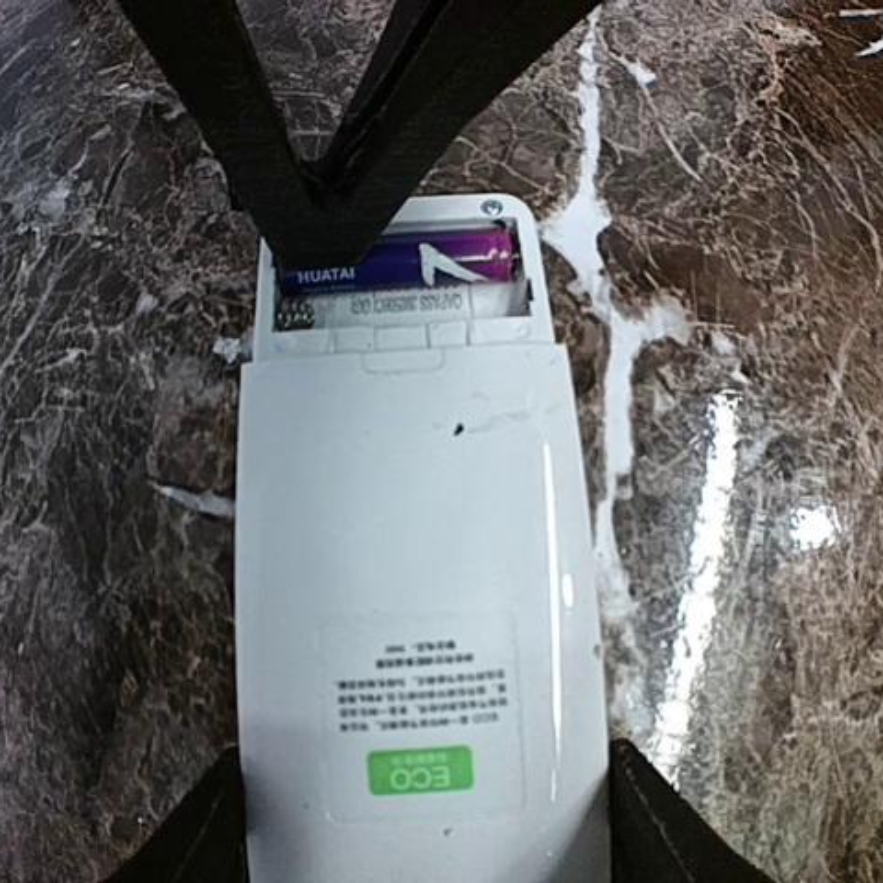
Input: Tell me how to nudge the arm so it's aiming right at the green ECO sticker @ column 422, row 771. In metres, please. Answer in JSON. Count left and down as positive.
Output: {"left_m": 0.002, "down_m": -0.012}
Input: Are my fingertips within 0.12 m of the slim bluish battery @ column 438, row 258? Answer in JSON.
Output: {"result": true}
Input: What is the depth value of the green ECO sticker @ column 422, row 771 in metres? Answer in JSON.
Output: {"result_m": 0.081}
